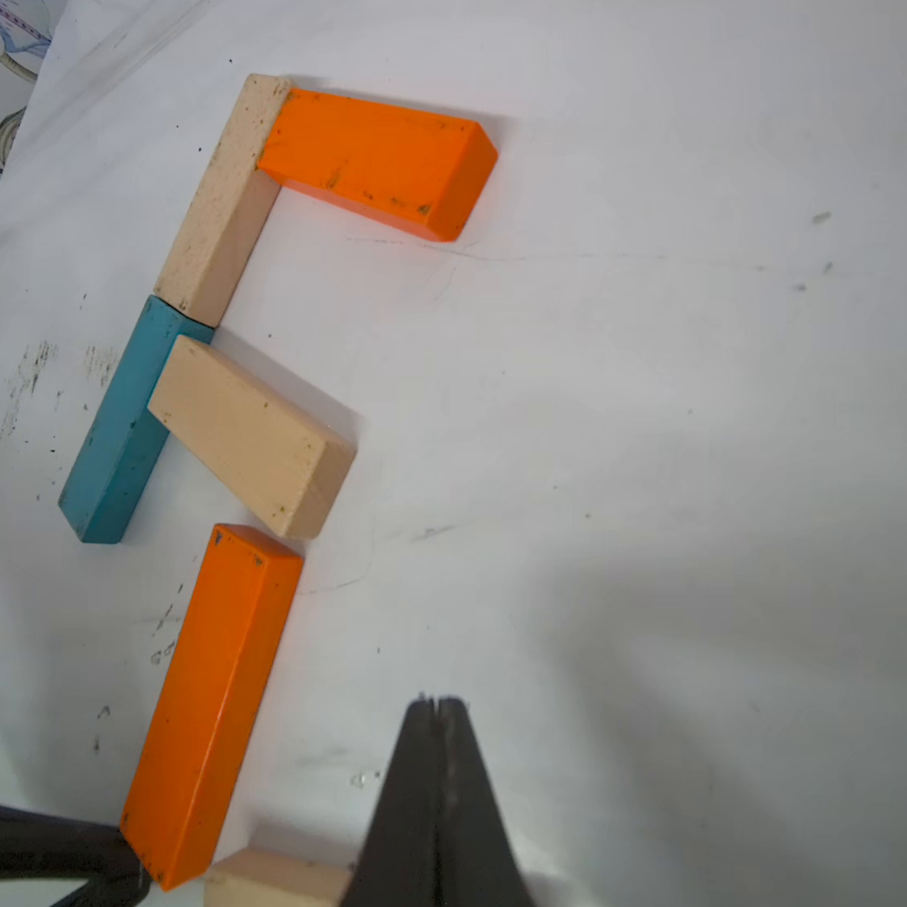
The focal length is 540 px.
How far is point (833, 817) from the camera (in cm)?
8.9
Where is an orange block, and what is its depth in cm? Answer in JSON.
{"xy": [248, 579], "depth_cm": 15.3}
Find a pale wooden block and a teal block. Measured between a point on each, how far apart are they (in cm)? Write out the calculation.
Pale wooden block: at (237, 192), depth: about 19.7 cm
Teal block: at (123, 441), depth: about 20.2 cm
Difference in the image plane: about 9.5 cm
Depth difference = 20.2 - 19.7 = 0.5 cm
Total distance = sqrt(difference in the image plane^2 + depth difference^2) = sqrt(9.5^2 + 0.5^2) = 9.5 cm
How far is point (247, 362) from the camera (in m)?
0.20
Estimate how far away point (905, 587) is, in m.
0.09
